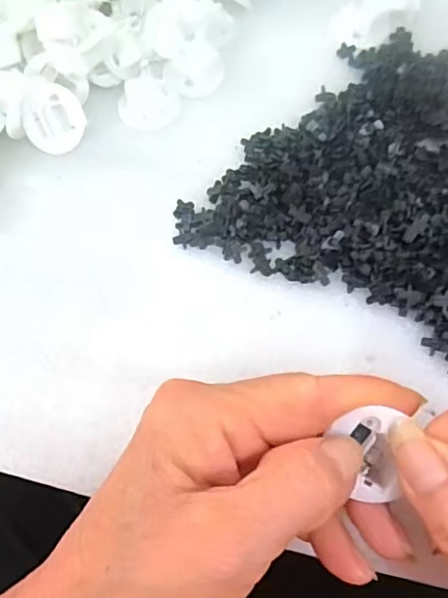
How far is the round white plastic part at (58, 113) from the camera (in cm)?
28.6
